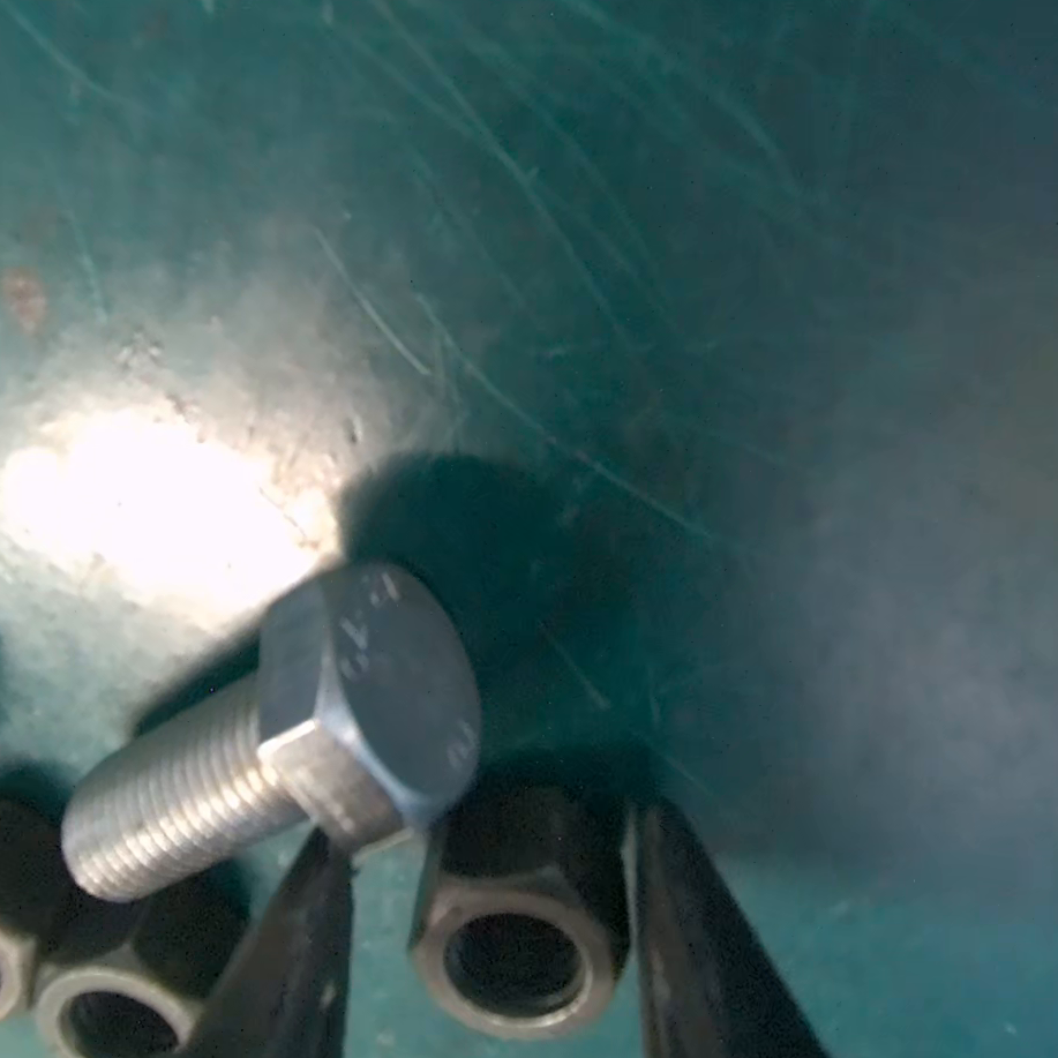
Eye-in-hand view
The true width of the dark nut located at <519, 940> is 2.4 cm.
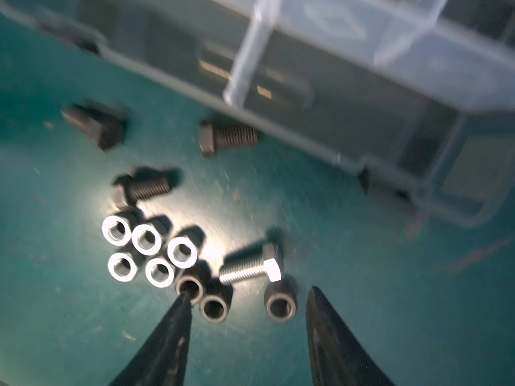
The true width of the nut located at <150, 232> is 2.7 cm.
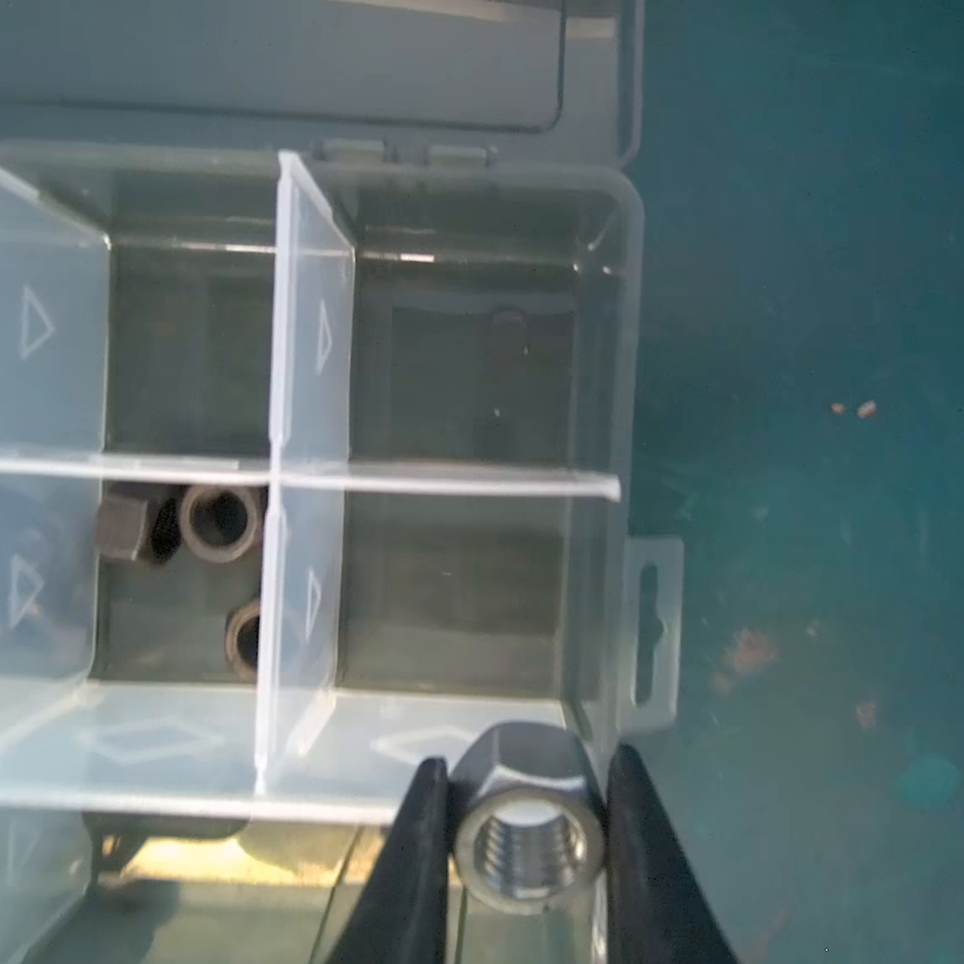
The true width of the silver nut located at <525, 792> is 2.1 cm.
